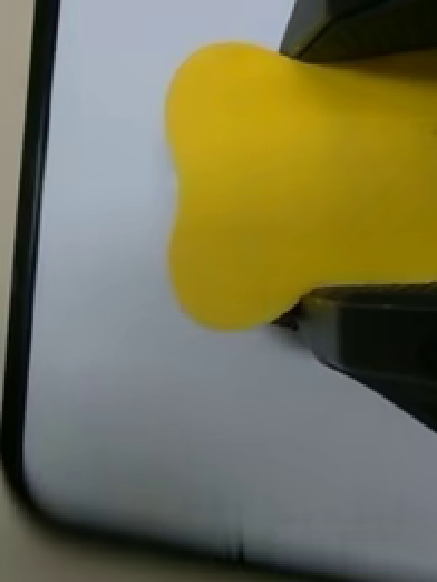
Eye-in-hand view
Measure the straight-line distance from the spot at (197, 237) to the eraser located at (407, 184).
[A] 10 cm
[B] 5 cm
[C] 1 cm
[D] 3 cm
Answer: [D]
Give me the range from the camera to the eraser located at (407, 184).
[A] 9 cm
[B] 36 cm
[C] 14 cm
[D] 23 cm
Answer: [A]
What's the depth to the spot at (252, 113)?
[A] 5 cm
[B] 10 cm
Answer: [B]
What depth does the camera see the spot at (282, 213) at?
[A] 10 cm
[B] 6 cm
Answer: [A]
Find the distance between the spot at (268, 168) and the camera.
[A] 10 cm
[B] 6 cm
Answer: [A]
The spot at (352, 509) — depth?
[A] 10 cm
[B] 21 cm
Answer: [A]
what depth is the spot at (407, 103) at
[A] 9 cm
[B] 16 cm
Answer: [A]
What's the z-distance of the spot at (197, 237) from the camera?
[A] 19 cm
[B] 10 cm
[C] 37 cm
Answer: [B]
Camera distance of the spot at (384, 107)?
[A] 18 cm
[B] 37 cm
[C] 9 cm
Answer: [C]
